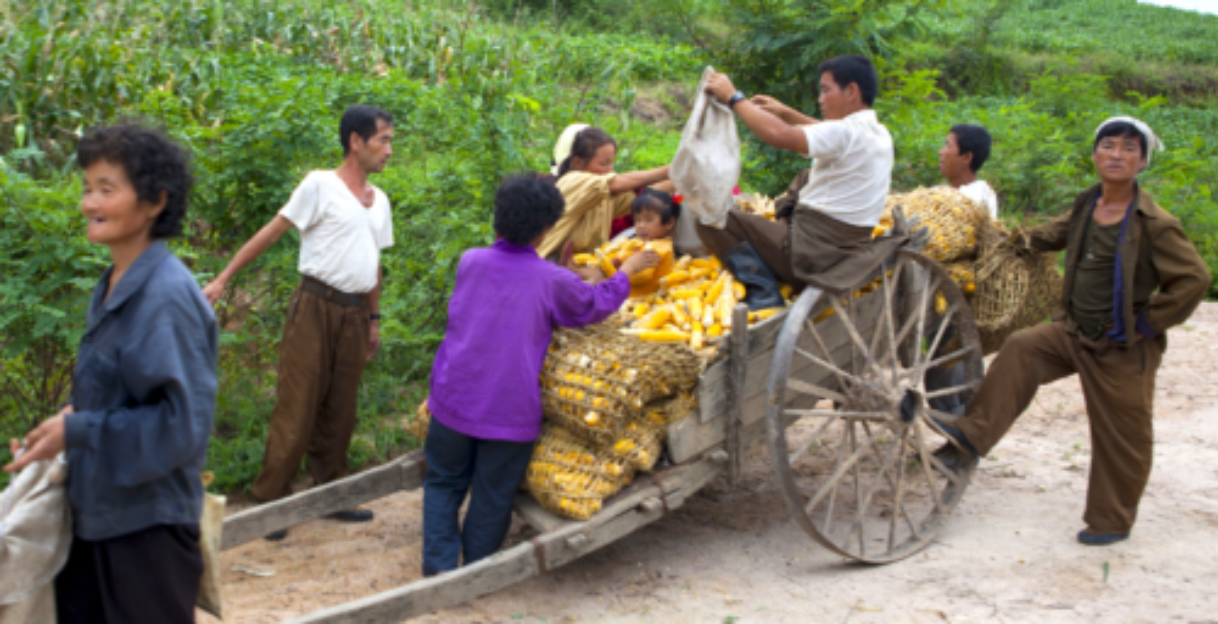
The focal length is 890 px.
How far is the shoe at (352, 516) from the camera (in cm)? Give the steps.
Edges: (324, 517), (373, 514)
True size parallel to the image plane: about 26.4 cm
Apparent size = sqrt((373 - 324)^2 + (517 - 514)^2) = 49 px
Distance = focal length * true size / apparent size = 890 * 26.4 / 49 = 479.5 cm
